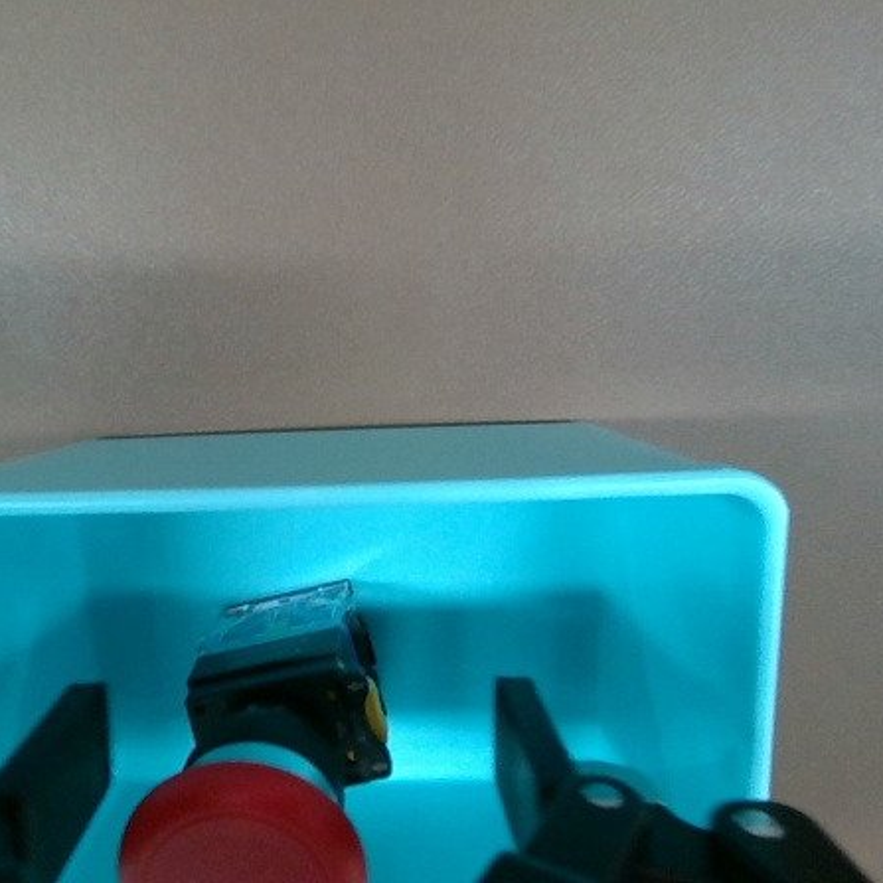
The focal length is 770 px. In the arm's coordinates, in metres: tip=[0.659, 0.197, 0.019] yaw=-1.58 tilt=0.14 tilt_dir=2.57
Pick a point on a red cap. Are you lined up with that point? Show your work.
Red cap: pixel (230, 822)
Spot straight below the gripper: (318, 645)
Offset right in the picture: about -0.002 m
Offset up in the picture: about 0.017 m (measured parallel to the ground, though from here the point appears below the landing spot)
Picture right, in the arm's axes = (cos(yaw), sin(yaw)) = (cos(-1.58), sin(-1.58)) = (-0.009, -1.000)
Picture up, in the arm's axes = (-sin(yaw), cos(yaw)) = (1.000, -0.009)
Move = offset right * picture right + offset up * picture up = -0.002 * (-0.009, -1.000) + 0.017 * (1.000, -0.009) = (0.017, 0.002) m
Target = tip + move = (0.659, 0.197) + (0.017, 0.002) = (0.676, 0.199) m
Distance to move = sqrt(0.017^2 + 0.002^2) = 0.017 m
Lined up (within 0.02 m)? 0.017 < 0.02, so yes
